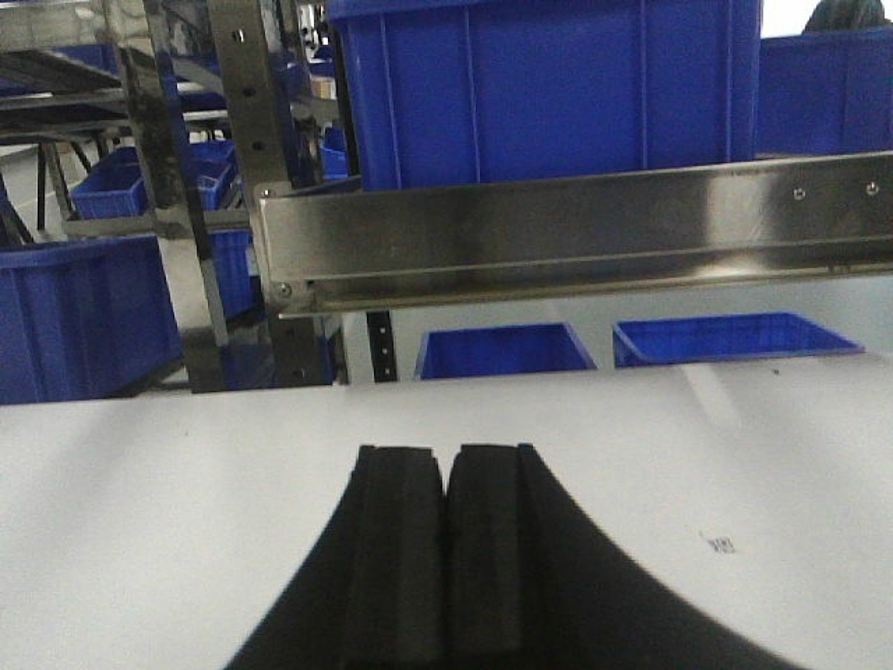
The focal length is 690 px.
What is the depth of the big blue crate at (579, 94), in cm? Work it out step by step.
True size ≈ 32.3 cm
Edges: (352, 94), (755, 94)
Size in pixels = 755 - 352 = 403 px
Distance = focal length × true size / size in pixels = 690 × 32.3 / 403 = 55.3 cm
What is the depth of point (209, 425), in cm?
59.7
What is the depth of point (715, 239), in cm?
56.7
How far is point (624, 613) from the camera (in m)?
0.07
